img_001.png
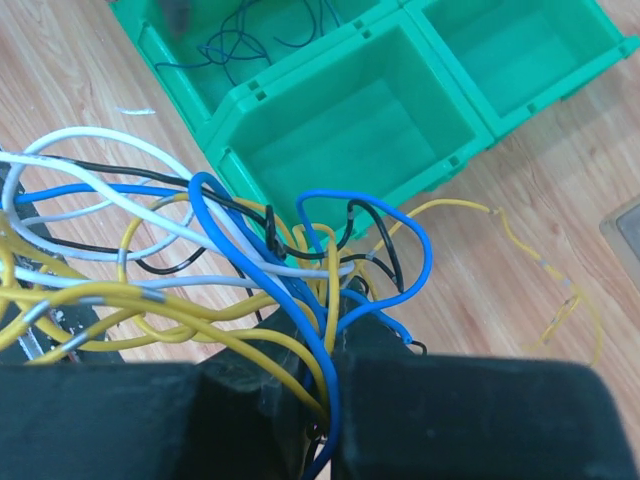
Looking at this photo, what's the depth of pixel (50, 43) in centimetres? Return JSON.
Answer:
{"result_cm": 38.3}
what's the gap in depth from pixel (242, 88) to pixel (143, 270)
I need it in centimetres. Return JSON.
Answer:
{"result_cm": 6.1}
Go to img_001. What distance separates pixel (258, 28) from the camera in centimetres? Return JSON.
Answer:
{"result_cm": 38.4}
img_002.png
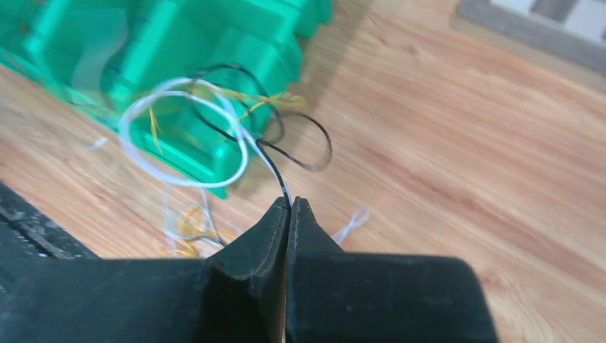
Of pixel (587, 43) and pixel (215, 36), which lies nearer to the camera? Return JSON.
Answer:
{"result": "pixel (587, 43)"}
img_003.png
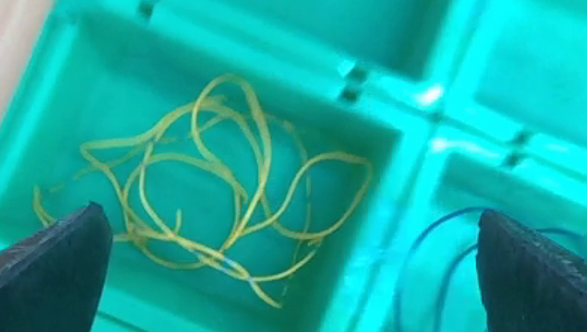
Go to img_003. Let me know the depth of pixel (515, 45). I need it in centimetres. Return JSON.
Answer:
{"result_cm": 34.1}
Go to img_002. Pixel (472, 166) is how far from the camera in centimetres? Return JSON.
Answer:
{"result_cm": 28.7}
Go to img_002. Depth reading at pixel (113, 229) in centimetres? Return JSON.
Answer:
{"result_cm": 35.9}
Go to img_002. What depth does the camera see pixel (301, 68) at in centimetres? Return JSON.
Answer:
{"result_cm": 33.1}
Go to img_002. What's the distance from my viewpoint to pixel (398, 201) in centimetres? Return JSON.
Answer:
{"result_cm": 29.7}
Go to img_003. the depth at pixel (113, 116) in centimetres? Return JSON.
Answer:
{"result_cm": 33.1}
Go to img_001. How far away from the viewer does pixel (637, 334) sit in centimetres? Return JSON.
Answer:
{"result_cm": 35.9}
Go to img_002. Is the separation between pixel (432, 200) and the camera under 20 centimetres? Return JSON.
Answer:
{"result": false}
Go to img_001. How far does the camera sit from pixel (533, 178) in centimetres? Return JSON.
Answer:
{"result_cm": 37.5}
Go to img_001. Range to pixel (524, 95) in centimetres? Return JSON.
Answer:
{"result_cm": 38.2}
